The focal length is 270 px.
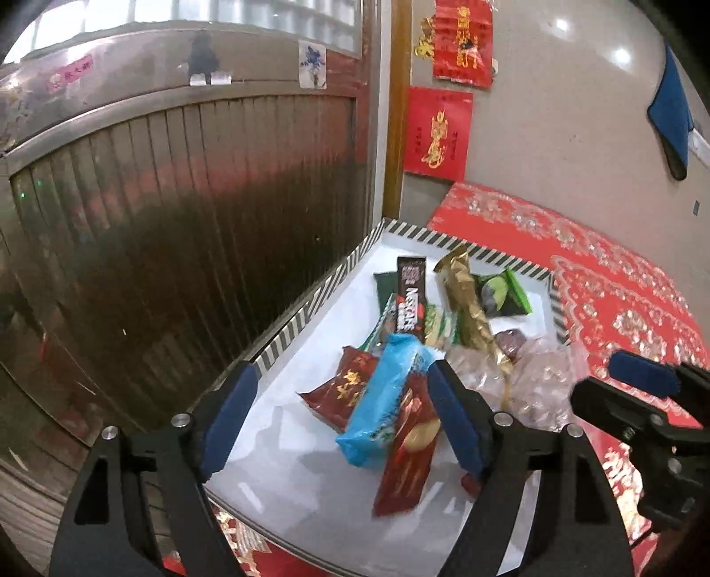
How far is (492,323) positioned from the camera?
0.792 feet

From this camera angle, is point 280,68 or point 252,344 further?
point 252,344

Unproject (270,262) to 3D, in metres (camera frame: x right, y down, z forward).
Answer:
(-0.118, -0.047, 0.447)

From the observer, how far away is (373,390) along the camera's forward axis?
141mm

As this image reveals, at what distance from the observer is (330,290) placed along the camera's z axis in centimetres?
23.9

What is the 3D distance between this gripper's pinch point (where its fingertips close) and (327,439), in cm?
6.9

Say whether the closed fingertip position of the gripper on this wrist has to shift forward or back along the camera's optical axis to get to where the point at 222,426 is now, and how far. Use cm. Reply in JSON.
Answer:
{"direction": "back", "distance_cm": 5.8}

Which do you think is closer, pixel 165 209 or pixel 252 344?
pixel 165 209

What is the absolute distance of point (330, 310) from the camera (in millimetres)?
252

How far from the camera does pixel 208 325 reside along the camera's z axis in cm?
36.0

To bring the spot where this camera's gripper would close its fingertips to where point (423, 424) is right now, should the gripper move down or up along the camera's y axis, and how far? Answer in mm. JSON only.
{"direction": "down", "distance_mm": 32}

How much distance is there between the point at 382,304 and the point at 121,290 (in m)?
0.272

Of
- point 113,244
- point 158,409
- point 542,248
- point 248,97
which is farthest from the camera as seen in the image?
point 542,248

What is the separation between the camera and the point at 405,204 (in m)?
0.800

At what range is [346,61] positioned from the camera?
0.395 metres

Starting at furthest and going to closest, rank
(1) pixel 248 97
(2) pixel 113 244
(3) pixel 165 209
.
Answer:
1. (1) pixel 248 97
2. (3) pixel 165 209
3. (2) pixel 113 244

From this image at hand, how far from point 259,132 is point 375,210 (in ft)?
1.584

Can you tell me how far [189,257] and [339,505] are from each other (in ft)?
0.990

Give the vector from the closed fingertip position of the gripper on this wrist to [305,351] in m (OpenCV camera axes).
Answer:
(-0.028, 0.014, 0.086)

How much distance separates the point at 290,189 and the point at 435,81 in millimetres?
532

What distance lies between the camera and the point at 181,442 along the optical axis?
60 mm

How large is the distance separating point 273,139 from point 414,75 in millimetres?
523

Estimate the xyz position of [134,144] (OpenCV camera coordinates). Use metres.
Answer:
(-0.199, -0.141, 0.177)

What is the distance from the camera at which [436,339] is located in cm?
19.8

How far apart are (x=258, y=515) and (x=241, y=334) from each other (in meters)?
0.346

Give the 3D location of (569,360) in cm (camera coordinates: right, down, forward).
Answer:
(15.1, 4.6, 13.0)

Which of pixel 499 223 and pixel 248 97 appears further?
pixel 499 223
